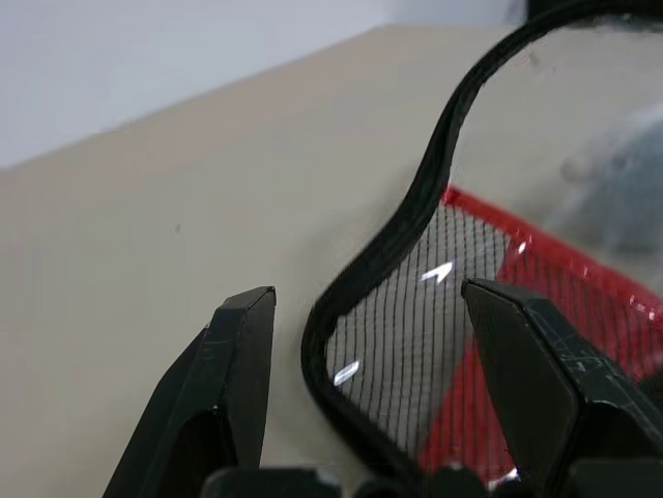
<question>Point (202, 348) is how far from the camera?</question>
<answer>7.0 centimetres</answer>
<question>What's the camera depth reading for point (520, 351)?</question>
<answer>7.4 centimetres</answer>
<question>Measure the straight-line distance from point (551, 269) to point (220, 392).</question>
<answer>14.1 centimetres</answer>
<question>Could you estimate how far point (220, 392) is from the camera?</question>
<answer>6.2 centimetres</answer>
